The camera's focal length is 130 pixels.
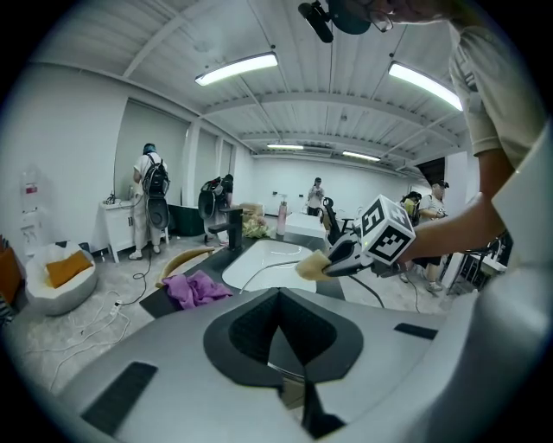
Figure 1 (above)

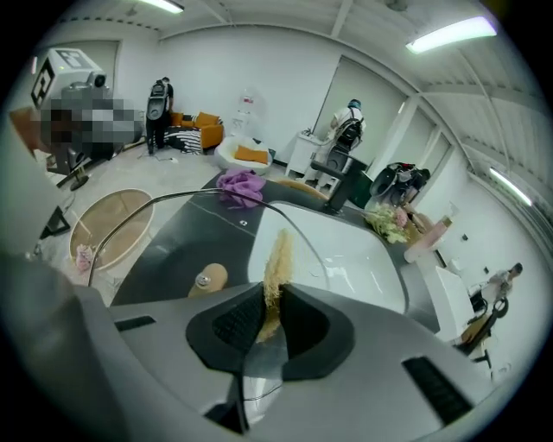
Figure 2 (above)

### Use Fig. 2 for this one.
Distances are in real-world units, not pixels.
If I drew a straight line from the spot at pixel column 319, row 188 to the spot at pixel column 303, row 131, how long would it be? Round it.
1.1 m

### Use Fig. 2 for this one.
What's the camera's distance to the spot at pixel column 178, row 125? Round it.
2.2 m

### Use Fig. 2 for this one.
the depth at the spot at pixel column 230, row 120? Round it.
2.2 m

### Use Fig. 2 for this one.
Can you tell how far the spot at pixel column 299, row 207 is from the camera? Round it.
0.4 m

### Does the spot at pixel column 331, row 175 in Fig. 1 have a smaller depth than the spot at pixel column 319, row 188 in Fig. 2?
no

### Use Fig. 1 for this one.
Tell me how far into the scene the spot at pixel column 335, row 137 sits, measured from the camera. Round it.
3.1 m

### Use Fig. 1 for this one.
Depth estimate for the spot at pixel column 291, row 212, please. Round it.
5.0 m

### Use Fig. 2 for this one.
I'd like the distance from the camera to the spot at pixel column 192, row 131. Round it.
2.0 m

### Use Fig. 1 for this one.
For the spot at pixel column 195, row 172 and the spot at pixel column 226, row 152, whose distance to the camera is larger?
the spot at pixel column 226, row 152

